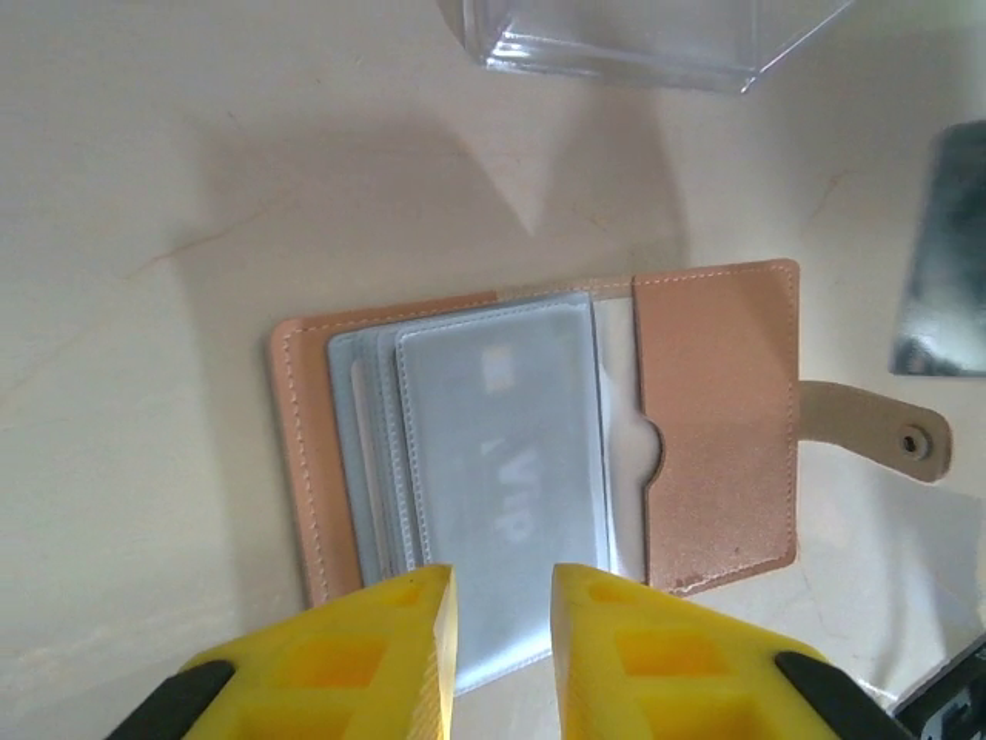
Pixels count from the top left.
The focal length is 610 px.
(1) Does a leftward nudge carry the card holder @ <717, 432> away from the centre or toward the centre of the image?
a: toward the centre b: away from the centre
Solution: a: toward the centre
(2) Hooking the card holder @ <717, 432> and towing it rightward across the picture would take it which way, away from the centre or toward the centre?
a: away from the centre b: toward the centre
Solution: a: away from the centre
